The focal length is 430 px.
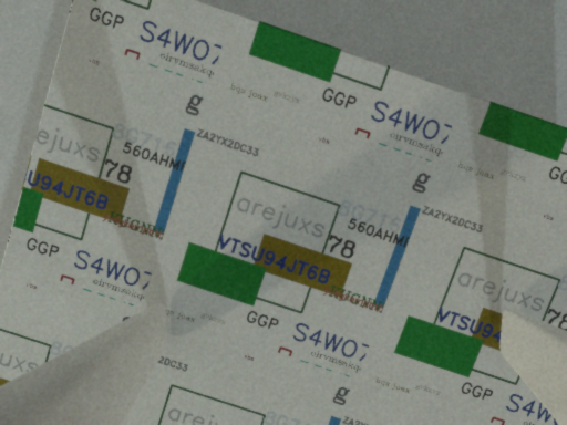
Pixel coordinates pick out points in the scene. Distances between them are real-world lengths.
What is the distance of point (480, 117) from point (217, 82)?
0.257 ft

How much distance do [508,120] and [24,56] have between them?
0.191 metres

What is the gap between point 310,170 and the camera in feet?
0.424

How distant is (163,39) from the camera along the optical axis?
126 mm

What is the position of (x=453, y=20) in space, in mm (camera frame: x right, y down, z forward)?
(72, -81, 181)

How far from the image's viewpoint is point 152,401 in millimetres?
138

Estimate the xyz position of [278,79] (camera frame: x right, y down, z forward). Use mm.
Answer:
(-1, -39, 127)

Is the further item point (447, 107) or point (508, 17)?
point (508, 17)

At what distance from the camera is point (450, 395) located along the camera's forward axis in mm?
137

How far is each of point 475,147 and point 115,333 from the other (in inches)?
4.39

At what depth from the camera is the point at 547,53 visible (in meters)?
0.182

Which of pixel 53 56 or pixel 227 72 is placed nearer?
pixel 227 72

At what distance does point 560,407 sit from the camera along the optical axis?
100mm

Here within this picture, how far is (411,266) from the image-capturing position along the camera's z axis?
132 mm

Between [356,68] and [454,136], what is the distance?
3.6 centimetres

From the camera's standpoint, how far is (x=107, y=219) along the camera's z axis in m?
0.132
